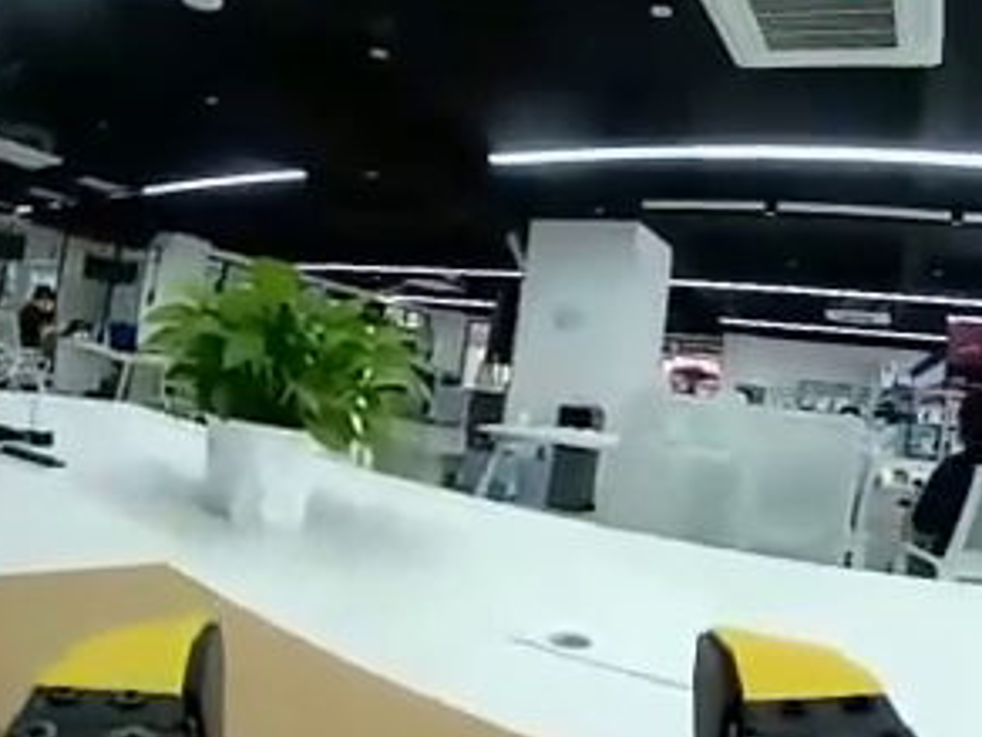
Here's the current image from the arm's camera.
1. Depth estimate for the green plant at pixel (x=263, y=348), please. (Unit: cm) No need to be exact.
About 81 centimetres.
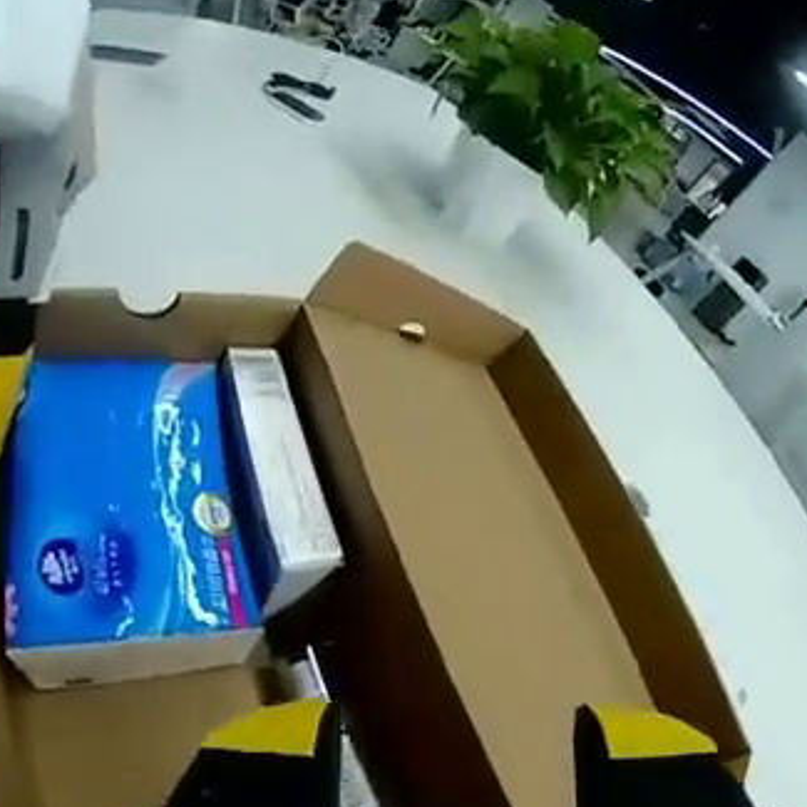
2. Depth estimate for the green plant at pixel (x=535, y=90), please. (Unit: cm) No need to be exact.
About 47 centimetres.
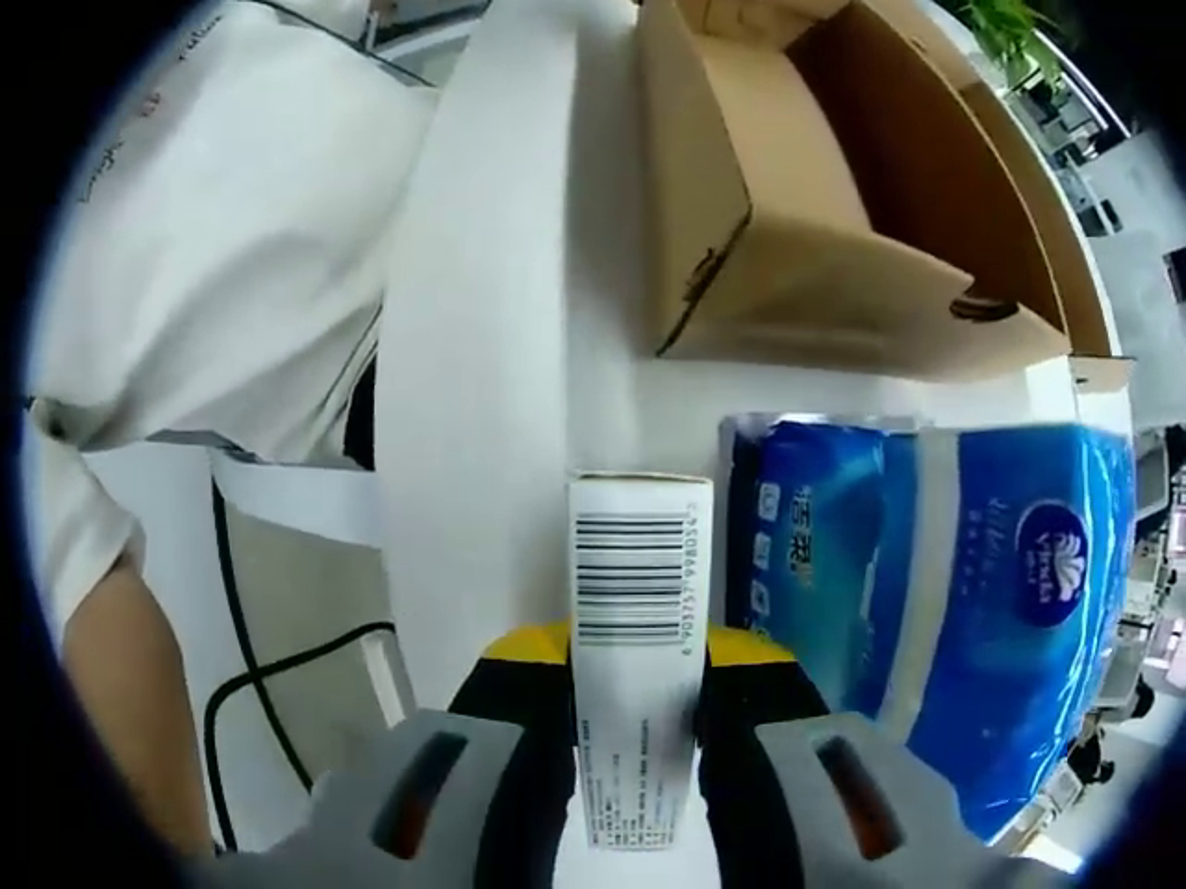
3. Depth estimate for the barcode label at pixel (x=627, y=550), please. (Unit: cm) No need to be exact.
About 7 centimetres.
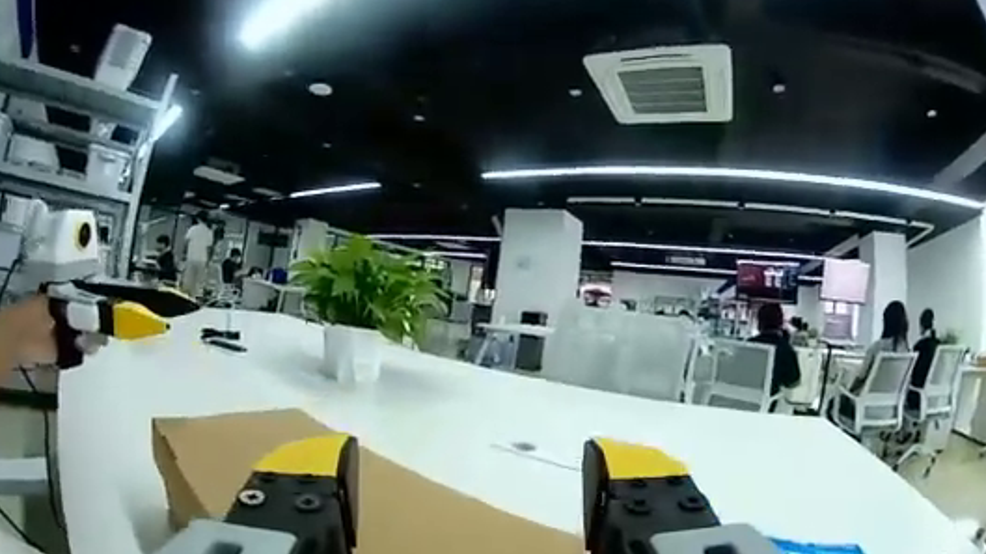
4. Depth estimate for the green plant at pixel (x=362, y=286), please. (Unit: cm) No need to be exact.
About 81 centimetres.
